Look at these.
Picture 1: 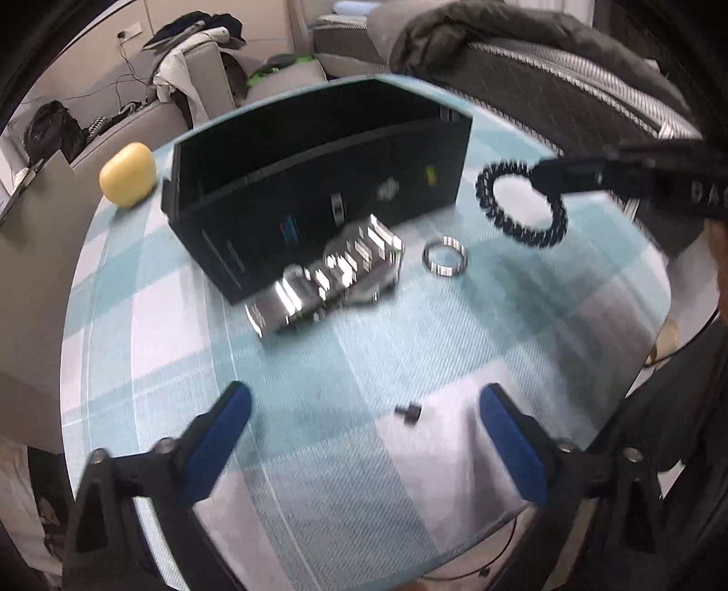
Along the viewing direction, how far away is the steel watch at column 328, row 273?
14.0 cm

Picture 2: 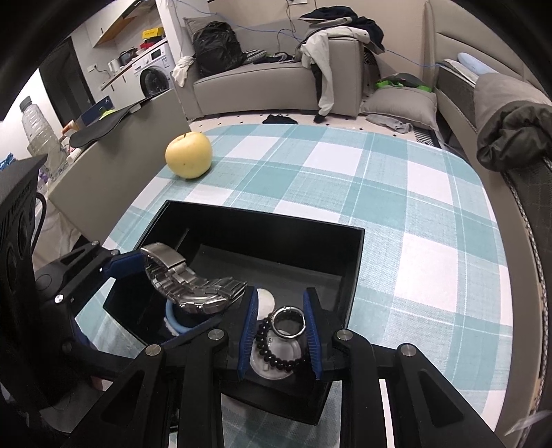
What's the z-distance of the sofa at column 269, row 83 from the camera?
101.6 cm

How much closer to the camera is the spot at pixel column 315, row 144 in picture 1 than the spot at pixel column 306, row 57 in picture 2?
59.4 cm

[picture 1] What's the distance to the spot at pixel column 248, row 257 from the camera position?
13.5 cm

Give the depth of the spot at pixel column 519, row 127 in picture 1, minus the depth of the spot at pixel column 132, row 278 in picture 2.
34.1 cm

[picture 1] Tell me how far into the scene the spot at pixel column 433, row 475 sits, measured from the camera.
10.8 cm

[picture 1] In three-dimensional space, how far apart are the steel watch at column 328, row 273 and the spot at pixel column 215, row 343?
7.8 cm

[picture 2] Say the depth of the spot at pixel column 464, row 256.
17.2 cm

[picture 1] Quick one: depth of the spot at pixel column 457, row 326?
14.4 cm

